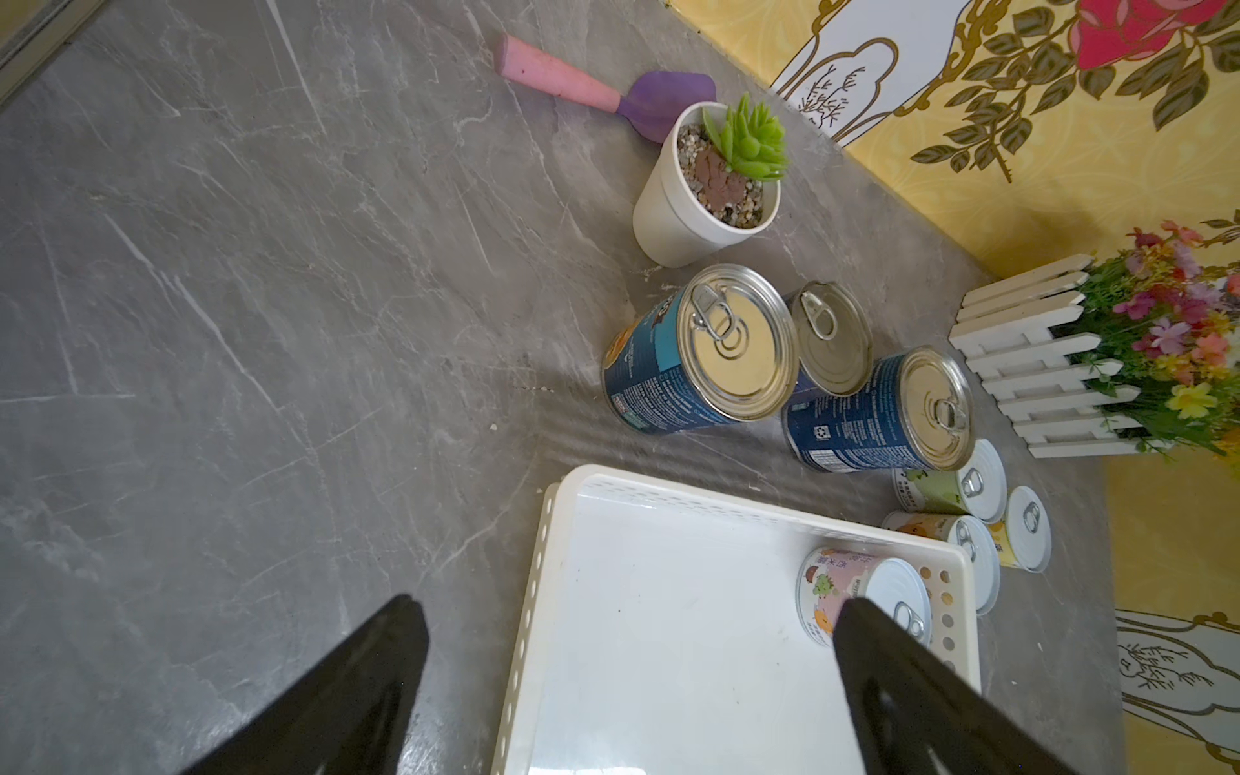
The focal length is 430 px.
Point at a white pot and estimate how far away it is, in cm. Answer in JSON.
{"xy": [678, 232], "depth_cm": 31.4}
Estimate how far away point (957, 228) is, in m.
0.585
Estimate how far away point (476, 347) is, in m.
0.291
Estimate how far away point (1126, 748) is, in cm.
52.7
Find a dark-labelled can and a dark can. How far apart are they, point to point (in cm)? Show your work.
Dark-labelled can: at (699, 367), depth ≈ 23.4 cm
Dark can: at (828, 318), depth ≈ 28.6 cm
Offset across the image ≈ 10.0 cm
Depth offset = 28.6 − 23.4 = 5.2 cm
Distance = √(offset across the image² + depth offset²) = √(10.0² + 5.2²) = 11.3 cm
